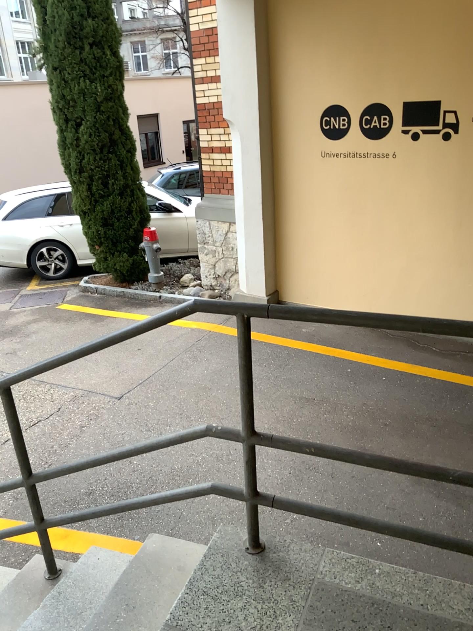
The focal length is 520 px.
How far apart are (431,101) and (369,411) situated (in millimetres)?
2726

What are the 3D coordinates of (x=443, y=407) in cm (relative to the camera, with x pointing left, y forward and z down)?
(-164, 412, 77)

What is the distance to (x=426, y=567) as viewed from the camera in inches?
100

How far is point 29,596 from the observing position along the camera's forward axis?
7.21ft

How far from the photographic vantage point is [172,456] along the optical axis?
377 centimetres

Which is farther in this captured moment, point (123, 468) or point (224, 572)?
point (123, 468)

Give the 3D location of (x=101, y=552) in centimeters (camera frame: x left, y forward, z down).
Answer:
(58, 223, 104)

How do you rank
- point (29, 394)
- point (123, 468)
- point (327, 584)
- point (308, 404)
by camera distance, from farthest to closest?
point (29, 394)
point (308, 404)
point (123, 468)
point (327, 584)

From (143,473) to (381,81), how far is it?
12.9ft

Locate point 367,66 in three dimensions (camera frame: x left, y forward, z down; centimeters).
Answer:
(-121, 481, -223)

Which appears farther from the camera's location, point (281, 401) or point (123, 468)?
point (281, 401)

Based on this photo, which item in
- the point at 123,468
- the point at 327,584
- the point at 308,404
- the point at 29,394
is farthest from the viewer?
the point at 29,394

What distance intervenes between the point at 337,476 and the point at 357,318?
2405 mm

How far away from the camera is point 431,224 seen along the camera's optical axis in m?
4.85

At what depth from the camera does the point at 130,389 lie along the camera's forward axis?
187 inches

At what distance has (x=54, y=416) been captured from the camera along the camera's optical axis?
436 cm

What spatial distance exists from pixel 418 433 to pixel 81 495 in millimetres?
2402

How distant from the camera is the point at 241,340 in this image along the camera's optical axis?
1.55m

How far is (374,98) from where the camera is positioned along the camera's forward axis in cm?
486

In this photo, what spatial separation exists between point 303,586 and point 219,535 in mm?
377

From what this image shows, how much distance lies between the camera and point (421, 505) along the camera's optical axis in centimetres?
313

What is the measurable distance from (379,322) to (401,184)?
401 centimetres

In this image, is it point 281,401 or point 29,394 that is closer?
point 281,401
